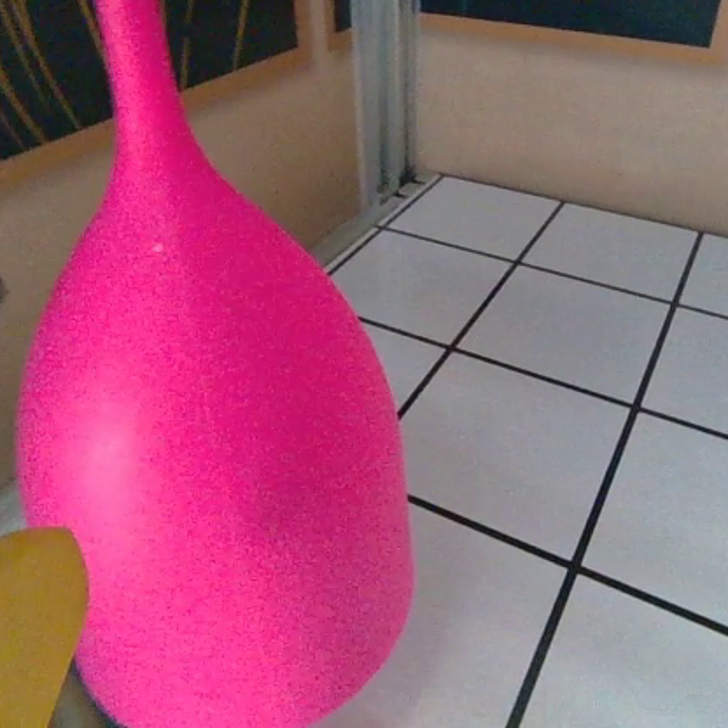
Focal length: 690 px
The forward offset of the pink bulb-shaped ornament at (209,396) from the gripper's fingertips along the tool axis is 0.03 m.
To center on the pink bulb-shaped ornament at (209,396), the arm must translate left.
